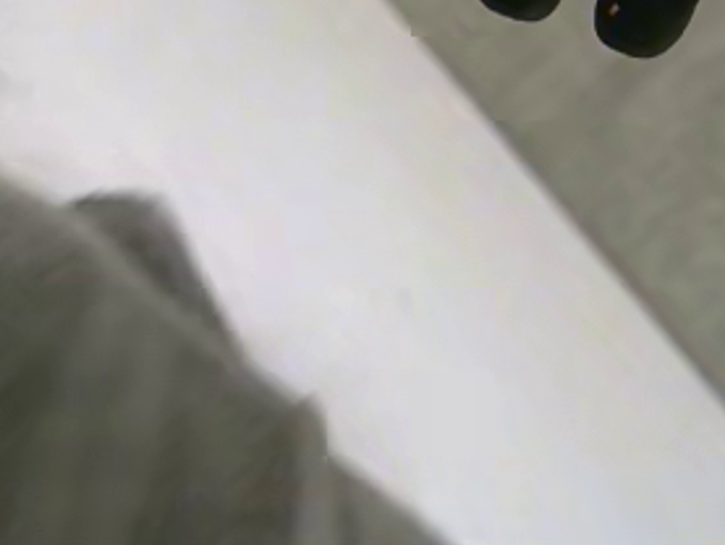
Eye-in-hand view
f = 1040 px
> How far into the scene is the spot at x=346, y=32, counting from the camera? Use mm.
It's roughly 667 mm from the lens.
> Measure the straight-line distance from the spot at x=707, y=17 to the spot at x=605, y=318. Use mm.
Close to 189 mm.
> Please report the distance between the lens and the spot at x=676, y=169. Use mm.
Depth: 656 mm.
> How far is the spot at x=448, y=58 from where the picture was taken? Use mm.
It's 725 mm away.
> Find the depth of the spot at x=618, y=150. Use mm.
Around 673 mm.
